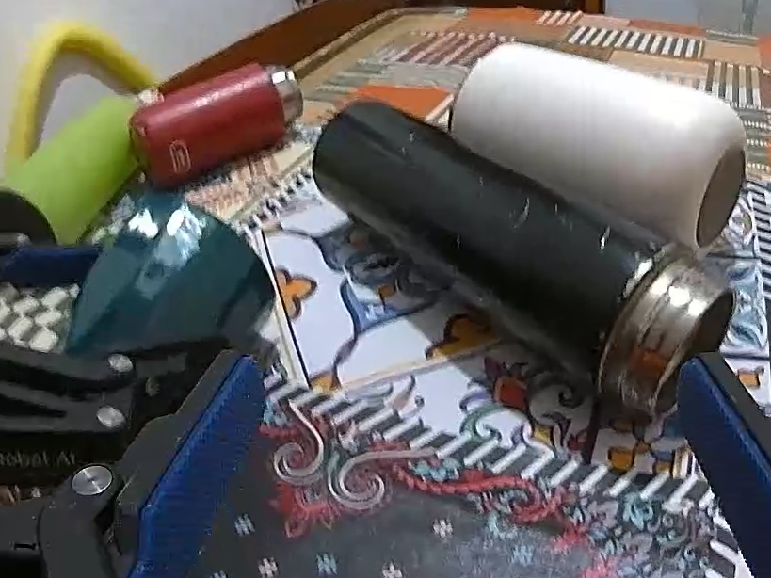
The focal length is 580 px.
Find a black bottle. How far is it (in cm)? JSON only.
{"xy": [596, 293], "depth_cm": 17.6}
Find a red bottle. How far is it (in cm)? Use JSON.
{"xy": [235, 114], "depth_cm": 38.1}
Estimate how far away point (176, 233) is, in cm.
18.6
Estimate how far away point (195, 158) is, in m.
0.367
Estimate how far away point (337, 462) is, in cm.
18.6
